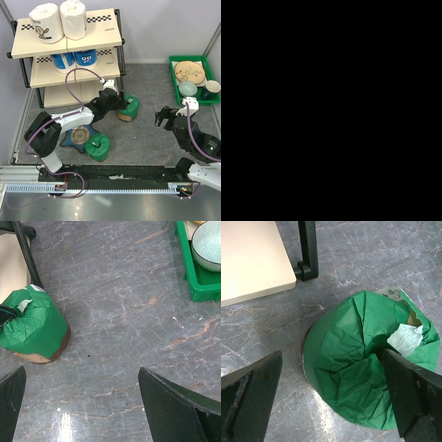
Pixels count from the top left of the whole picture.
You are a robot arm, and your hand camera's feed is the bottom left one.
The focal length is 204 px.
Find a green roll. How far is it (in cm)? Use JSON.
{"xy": [30, 328], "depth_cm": 32.7}
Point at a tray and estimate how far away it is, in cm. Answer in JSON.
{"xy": [209, 287], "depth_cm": 33.7}
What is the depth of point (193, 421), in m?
0.077
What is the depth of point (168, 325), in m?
0.395
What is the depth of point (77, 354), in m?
0.422
